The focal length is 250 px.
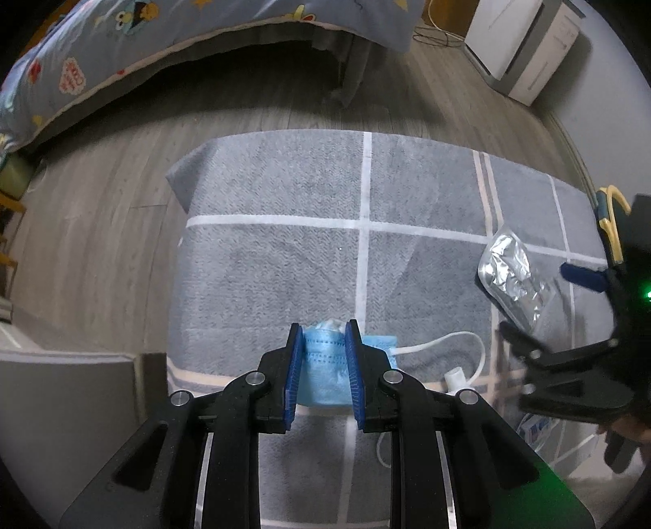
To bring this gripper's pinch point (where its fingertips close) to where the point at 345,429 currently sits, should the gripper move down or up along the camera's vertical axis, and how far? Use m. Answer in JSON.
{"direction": "down", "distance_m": 0.074}

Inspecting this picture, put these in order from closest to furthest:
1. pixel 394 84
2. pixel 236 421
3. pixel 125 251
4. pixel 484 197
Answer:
pixel 236 421
pixel 484 197
pixel 125 251
pixel 394 84

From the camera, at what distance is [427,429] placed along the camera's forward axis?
5.0cm

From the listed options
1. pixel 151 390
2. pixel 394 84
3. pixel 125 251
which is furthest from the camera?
pixel 394 84

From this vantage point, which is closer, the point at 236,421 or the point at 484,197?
the point at 236,421

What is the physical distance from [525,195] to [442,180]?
0.373 ft

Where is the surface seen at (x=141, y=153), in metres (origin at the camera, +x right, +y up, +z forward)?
(-0.483, 0.301, 0.471)

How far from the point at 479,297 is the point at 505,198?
0.365 feet

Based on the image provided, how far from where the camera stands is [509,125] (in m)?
0.552

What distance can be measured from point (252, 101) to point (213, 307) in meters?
0.582

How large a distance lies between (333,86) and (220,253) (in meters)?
0.604

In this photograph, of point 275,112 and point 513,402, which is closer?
point 513,402

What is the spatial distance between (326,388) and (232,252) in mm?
115

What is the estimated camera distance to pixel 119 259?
1.318ft

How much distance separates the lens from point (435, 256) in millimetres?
179

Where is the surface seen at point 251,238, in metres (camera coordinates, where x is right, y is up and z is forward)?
(-0.054, 0.022, 0.176)

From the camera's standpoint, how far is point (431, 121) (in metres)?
0.517

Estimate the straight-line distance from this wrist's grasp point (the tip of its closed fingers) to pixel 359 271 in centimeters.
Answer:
5.9

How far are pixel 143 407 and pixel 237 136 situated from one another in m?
0.393

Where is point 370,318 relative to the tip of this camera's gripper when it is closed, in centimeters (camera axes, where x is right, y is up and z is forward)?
(3.0, 0.1, 3.5)

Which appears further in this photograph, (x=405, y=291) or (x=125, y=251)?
(x=125, y=251)

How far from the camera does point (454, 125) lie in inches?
20.51

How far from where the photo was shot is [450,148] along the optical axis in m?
0.205

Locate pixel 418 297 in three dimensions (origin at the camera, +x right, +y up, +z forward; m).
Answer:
(0.066, -0.021, 0.171)

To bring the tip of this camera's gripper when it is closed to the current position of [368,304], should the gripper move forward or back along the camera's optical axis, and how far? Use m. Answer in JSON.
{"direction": "forward", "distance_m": 0.038}

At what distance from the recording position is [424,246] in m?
0.180

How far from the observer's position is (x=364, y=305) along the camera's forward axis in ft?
0.551
